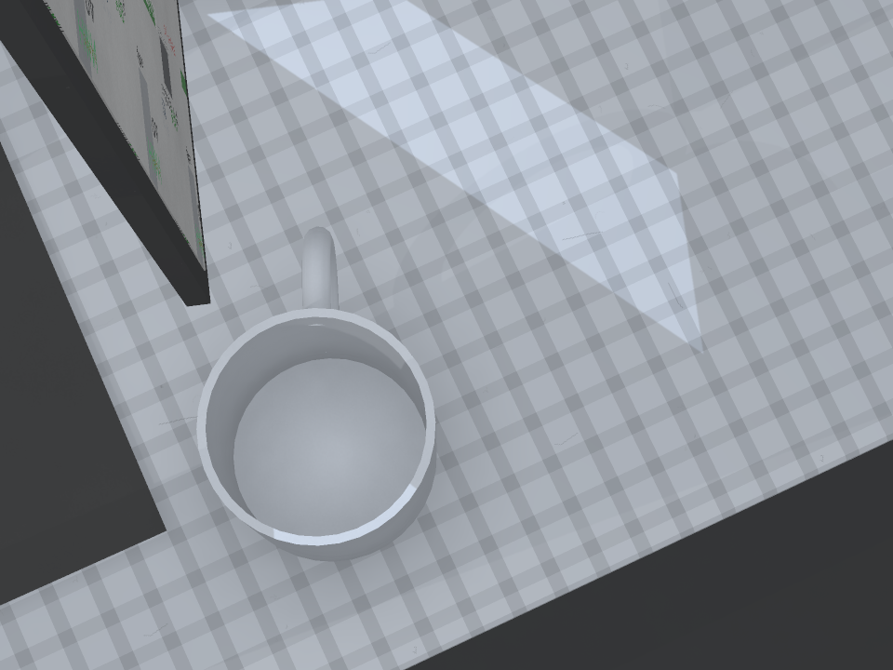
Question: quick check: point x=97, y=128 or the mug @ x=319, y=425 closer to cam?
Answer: point x=97, y=128

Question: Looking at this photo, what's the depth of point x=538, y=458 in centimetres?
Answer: 77.0

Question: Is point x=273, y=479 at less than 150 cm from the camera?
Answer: yes

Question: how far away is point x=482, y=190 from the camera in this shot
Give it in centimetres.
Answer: 78.8

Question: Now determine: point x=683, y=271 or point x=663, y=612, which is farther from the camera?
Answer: point x=663, y=612

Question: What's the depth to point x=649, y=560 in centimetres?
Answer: 150.3

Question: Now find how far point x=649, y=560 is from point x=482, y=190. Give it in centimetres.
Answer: 76.2

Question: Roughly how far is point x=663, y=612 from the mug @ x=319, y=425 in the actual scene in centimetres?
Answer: 77.7

